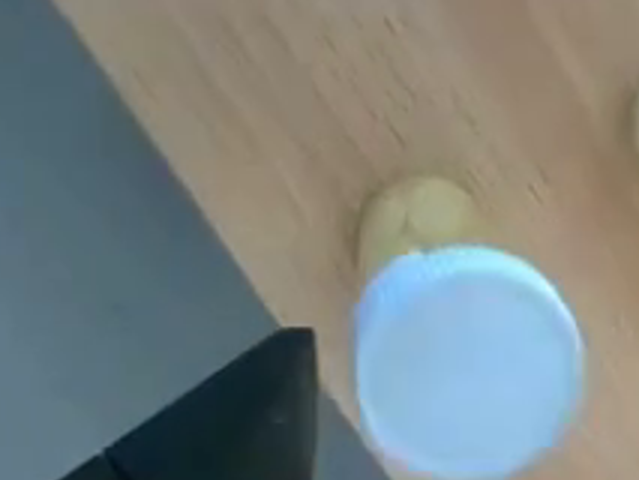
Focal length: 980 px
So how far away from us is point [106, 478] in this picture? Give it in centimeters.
7.5 cm

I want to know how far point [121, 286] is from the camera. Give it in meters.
0.218 m

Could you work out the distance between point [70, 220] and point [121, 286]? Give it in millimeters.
18 mm

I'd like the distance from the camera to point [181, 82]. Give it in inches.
6.4 in

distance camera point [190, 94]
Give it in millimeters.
163 mm

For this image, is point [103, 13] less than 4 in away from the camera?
no

